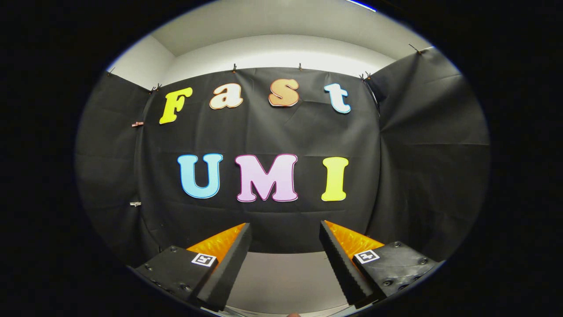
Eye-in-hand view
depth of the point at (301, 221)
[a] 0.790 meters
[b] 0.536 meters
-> a
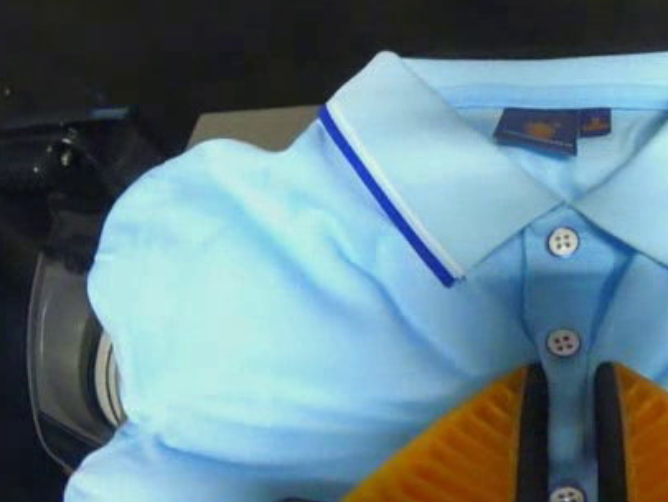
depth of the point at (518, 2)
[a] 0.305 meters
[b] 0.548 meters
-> b
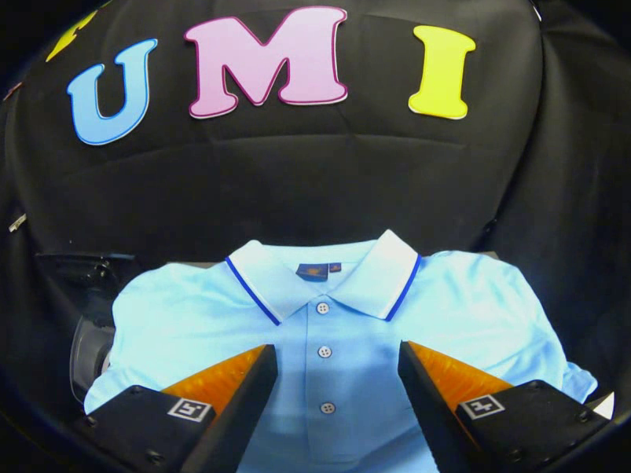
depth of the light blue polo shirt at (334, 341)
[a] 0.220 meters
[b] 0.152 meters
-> b
